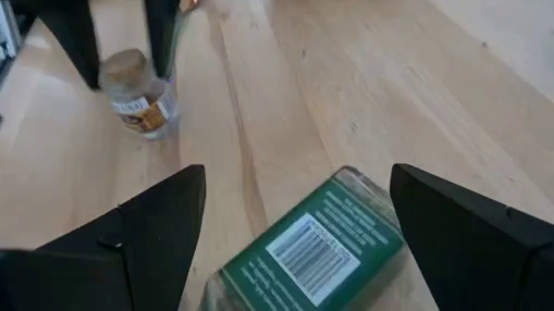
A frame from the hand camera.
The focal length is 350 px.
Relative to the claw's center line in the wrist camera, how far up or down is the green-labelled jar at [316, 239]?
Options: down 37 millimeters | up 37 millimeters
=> down 37 millimeters
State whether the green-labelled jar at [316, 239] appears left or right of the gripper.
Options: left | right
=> right
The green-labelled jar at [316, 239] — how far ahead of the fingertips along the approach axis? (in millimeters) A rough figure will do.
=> 16 millimeters.
